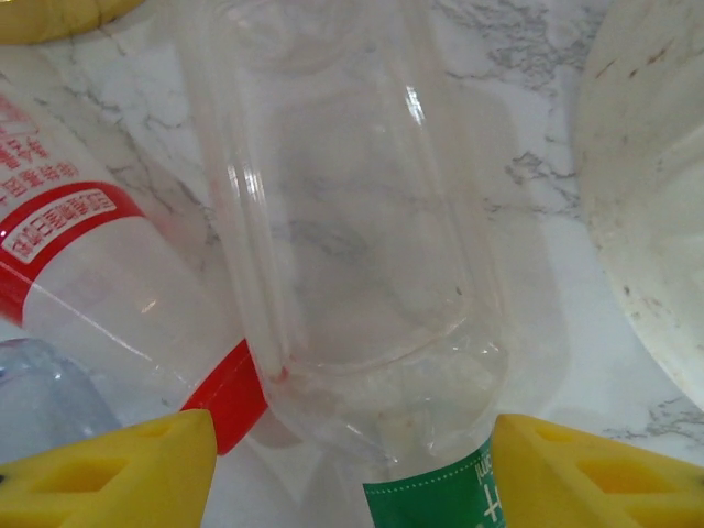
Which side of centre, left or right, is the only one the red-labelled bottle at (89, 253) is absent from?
right
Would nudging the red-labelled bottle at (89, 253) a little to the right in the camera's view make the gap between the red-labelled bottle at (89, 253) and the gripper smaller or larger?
smaller
